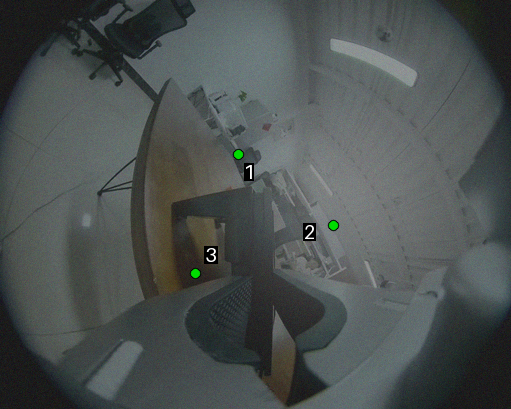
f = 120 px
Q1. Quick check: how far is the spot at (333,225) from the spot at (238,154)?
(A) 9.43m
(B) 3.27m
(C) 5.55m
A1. B

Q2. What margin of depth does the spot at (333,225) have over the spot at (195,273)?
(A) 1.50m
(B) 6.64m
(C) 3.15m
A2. C

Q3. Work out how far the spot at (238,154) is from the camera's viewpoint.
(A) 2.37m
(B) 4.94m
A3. A

